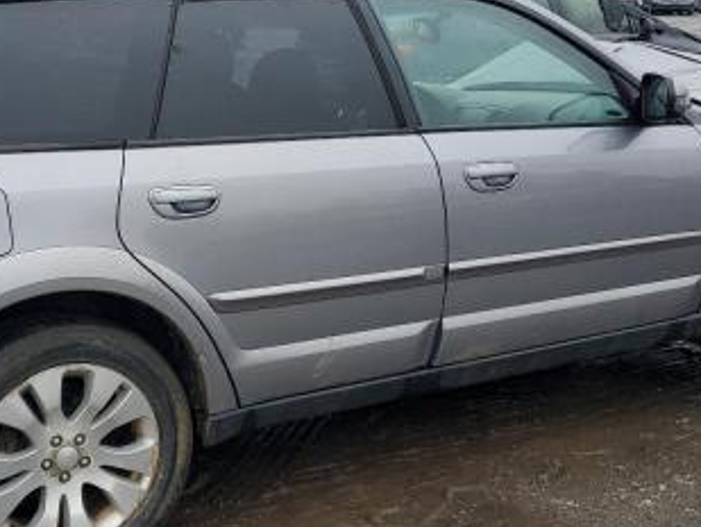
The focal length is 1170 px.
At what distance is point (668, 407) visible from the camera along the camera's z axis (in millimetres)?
4707

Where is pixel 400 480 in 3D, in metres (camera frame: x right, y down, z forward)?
(0.16, 0.72, 3.93)

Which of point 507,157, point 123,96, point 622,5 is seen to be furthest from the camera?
point 622,5

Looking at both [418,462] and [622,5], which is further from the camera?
[622,5]

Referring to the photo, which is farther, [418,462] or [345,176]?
[418,462]

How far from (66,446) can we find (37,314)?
37 cm

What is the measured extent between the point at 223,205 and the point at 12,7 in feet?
2.62

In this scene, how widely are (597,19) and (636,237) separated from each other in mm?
8000

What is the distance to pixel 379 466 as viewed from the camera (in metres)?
4.04

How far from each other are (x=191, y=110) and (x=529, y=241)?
1.23 meters

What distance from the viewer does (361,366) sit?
363 centimetres

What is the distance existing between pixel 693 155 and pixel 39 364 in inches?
98.3

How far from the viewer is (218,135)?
10.8ft

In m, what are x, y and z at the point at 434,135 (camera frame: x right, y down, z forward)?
(0.26, -0.40, 3.72)

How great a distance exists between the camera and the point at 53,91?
3.11 meters

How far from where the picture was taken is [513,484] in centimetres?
394

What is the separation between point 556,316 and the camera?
404 centimetres

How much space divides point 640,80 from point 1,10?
2.28 metres

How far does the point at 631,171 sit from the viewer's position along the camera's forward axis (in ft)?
13.6

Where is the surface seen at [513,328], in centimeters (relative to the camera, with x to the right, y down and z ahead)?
(53, 21, 394)

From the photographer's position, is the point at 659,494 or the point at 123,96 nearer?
the point at 123,96

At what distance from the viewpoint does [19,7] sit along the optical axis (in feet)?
10.4

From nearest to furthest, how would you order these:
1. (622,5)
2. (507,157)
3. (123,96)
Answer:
1. (123,96)
2. (507,157)
3. (622,5)
